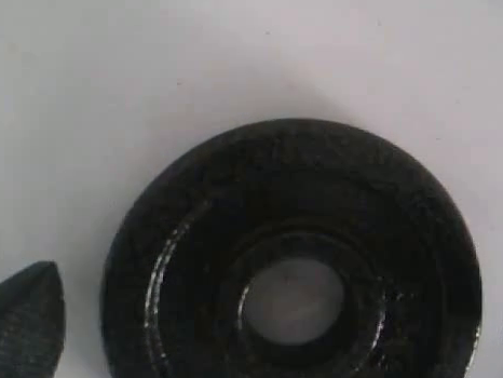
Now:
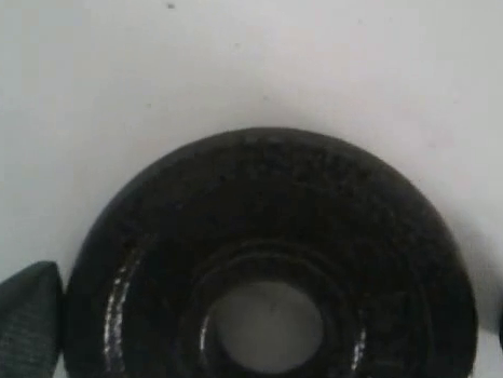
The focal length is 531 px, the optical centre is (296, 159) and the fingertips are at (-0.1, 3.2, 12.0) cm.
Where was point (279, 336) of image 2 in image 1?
[300, 311]
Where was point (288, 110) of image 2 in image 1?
[310, 100]
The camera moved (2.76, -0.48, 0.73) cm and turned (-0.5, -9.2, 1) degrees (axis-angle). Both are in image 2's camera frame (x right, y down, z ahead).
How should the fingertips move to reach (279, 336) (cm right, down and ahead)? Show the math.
In image 1: (300, 311)
Lens distortion: small
With the camera's turn undone = (300, 311) rotated by (0.5, 9.2, -1) degrees = (389, 307)
Disparity in x = 389 - 279 = 110 px
Pixels from centre = 389 - 296 = 93 px
Depth = (focal length * move right - pixels from centre * move ahead) / disparity = (531 * 2.76 - 93 * 0.73) / 110 = (1465.56 - 67.89) / 110 = 1397.67 / 110 = 12.7 cm
Right of the camera = (x - centre x) * depth / focal length = (279 - 296) * 12.7 / 531 = -0.4 cm
Down from the camera = (y - centre y) * depth / focal length = (336 - 159) * 12.7 / 531 = 4.2 cm
From the fingertips = (right, down, depth) - fingertips = (-0.4, 4.2, 12.7) - (-0.1, 3.2, 12.0) = (-0.3, 1.0, 0.7) cm
Would closing now pinch that exact spot? maybe
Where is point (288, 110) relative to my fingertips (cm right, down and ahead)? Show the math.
In image 1: (310, 100)
Lens distortion: small
With the camera's turn undone = (310, 100) rotated by (0.5, 9.2, -1) degrees = (395, 93)
Disparity in x = 395 - 288 = 107 px
Pixels from centre = 395 - 296 = 99 px
Depth = (focal length * move right - pixels from centre * move ahead) / disparity = (531 * 2.76 - 99 * 0.73) / 107 = (1465.56 - 72.27) / 107 = 1393.29 / 107 = 13.0 cm
Right of the camera = (x - centre x) * depth / focal length = (288 - 296) * 13.0 / 531 = -0.2 cm
Down from the camera = (y - centre y) * depth / focal length = (110 - 159) * 13.0 / 531 = -1.2 cm
From the fingertips = (right, down, depth) - fingertips = (-0.2, -1.2, 13.0) - (-0.1, 3.2, 12.0) = (-0.1, -4.4, 1.0) cm
Would closing now pinch that exact spot? no
